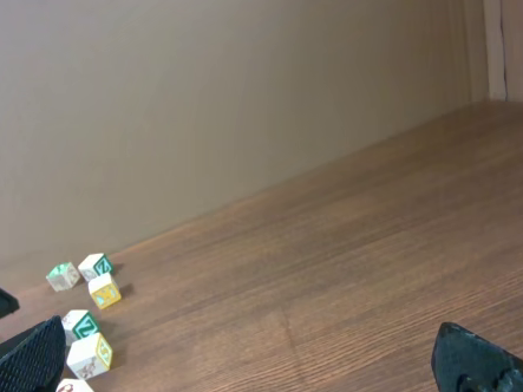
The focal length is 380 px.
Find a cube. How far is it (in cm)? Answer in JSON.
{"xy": [91, 353], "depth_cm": 37.2}
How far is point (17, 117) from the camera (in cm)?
53.8
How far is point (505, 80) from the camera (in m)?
0.607
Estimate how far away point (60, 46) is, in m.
0.516
